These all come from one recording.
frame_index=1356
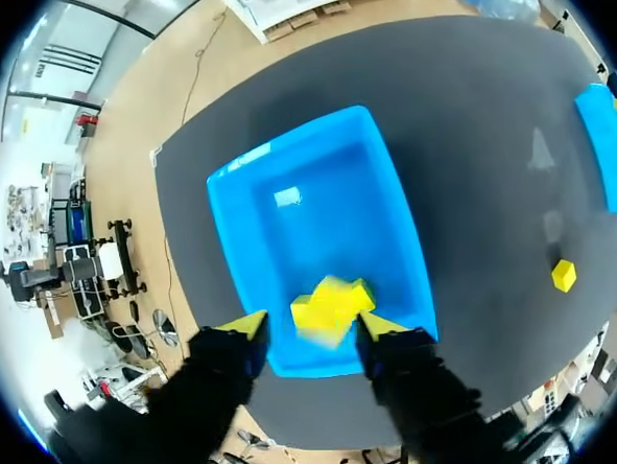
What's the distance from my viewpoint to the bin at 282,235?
26.2 cm

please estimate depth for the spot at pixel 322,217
24.7 cm

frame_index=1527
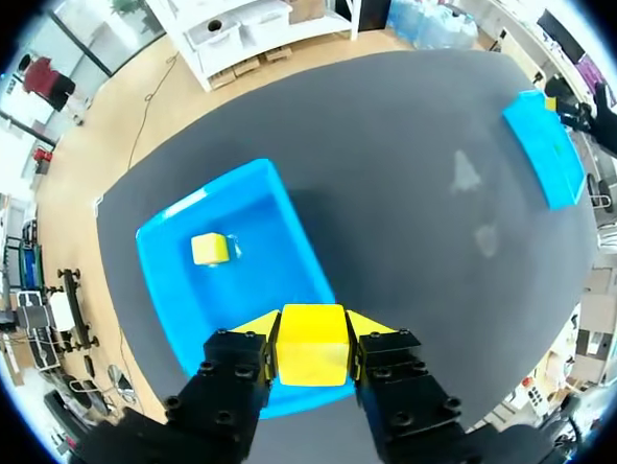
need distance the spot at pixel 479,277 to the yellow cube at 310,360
26.6 cm

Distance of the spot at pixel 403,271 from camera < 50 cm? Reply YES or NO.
YES

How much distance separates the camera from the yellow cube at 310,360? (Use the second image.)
9.8 cm

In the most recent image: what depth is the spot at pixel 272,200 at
25.3 cm

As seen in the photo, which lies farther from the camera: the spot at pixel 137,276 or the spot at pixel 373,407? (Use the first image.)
the spot at pixel 137,276

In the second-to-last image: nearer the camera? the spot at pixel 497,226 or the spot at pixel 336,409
the spot at pixel 497,226

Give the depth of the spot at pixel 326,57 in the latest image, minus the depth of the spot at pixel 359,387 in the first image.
87.1 cm

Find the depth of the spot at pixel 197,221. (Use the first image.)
30.5 cm

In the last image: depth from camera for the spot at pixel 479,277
22.9 cm

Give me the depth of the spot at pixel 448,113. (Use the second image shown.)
26.2 cm

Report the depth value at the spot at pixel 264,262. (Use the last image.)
24.6 cm

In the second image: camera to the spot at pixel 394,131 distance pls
26.1 cm

